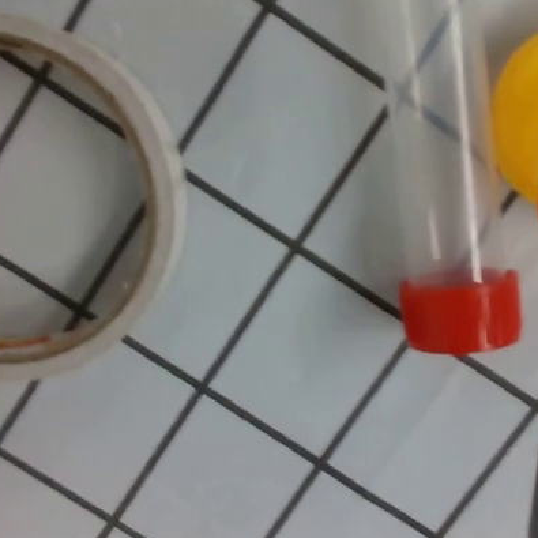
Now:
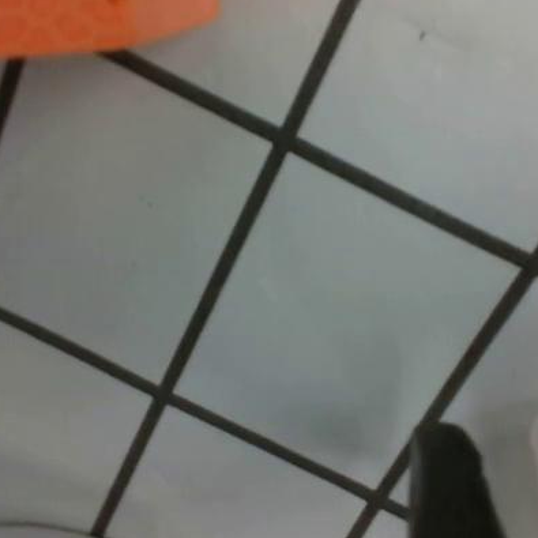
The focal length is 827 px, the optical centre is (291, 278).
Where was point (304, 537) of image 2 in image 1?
[220, 42]
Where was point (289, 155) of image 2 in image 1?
out of view
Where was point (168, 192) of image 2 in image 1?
out of view
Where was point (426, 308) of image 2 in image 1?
out of view
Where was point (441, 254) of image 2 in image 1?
out of view
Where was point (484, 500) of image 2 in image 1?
on the gripper
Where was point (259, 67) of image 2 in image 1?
out of view
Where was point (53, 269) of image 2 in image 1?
out of view
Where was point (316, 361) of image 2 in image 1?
out of view
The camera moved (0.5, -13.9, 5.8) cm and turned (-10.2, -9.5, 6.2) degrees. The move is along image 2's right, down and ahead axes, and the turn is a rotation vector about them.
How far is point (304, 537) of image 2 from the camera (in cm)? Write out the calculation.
Match in image 1: (220, 42)
Lens distortion: small
With the camera's turn undone = (220, 42) rotated by (10.2, 9.5, -6.2) degrees = (322, -124)
Disparity in y = -124 - 537 = -661 px
Pixels from centre = -124 - 278 = -402 px
Depth = (focal length · move down - pixels from centre · move ahead) / disparity = (827 · (-13.9) - (-402) · 5.8) / (-661) = (-11495.3 - (-2331.6)) / (-661) = -9163.7 / (-661) = 13.9 cm
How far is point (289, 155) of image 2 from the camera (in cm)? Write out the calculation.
Match in image 1: out of view, so can't triangulate
Depth ≈ 11.8 cm
